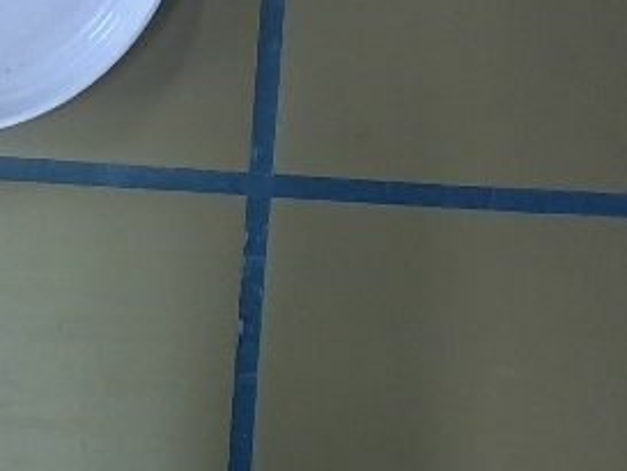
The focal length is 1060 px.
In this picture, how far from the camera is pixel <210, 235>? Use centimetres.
I'd estimate 43.9 centimetres.
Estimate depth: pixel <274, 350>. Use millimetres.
Its depth is about 446 millimetres.
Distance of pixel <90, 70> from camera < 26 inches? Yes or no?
yes
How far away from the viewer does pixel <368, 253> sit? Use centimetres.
44.8 centimetres.
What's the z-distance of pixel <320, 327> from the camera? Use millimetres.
Depth: 448 millimetres.
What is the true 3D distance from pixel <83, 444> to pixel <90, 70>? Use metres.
Around 0.156 metres.
